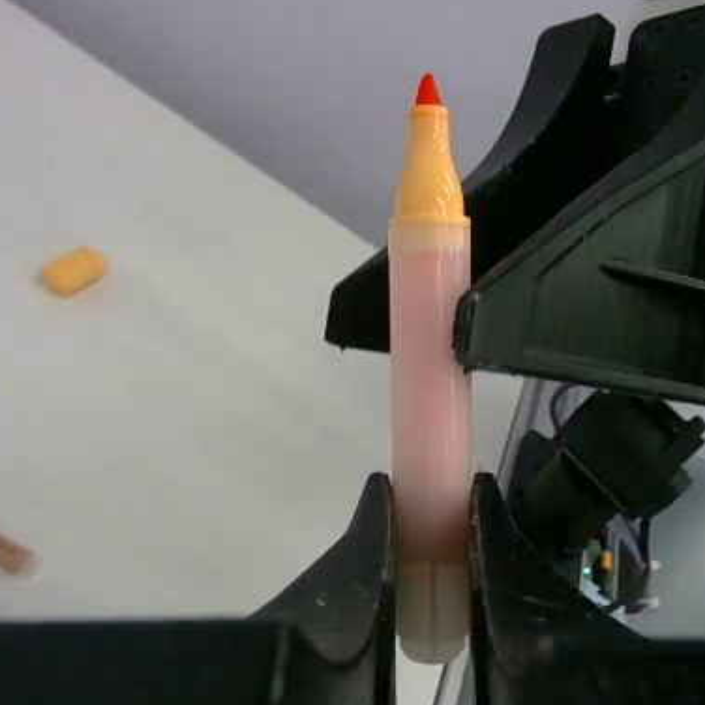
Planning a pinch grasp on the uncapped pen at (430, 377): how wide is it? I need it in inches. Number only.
0.5
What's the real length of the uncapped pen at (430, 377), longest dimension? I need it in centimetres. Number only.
10.7
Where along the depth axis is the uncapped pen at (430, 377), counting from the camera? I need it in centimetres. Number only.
12.7
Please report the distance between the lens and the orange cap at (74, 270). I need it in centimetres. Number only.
48.6
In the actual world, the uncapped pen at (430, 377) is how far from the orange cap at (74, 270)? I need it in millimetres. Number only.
442
